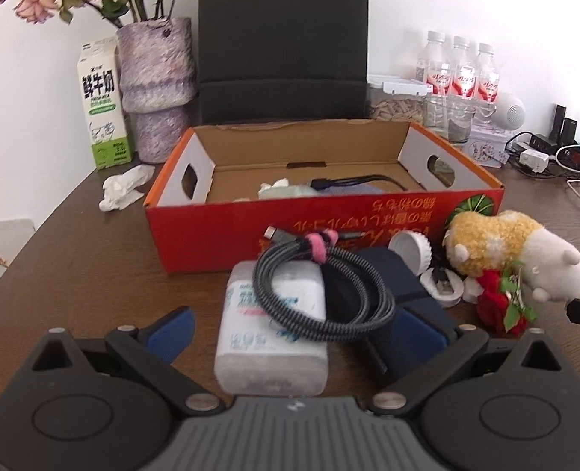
less depth (the plush toy at pixel (514, 256) vs the desk at pixel (87, 269)) = plush toy
depth of the open red cardboard box at pixel (322, 218) (centimeters) = 25.3
range delta the point at (223, 184) minus the red fabric flower at pixel (501, 303) (centimeters) = 23.0
farther of the white bottle cap at pixel (412, 250) and the white tissue pack at pixel (270, 342) = white bottle cap
the dark blue pouch at pixel (395, 282) range from camera (centimeters) = 21.9
the point at (332, 247) camera depth (centimeters) = 23.0
estimated depth of the point at (344, 287) (centimeters) = 22.1
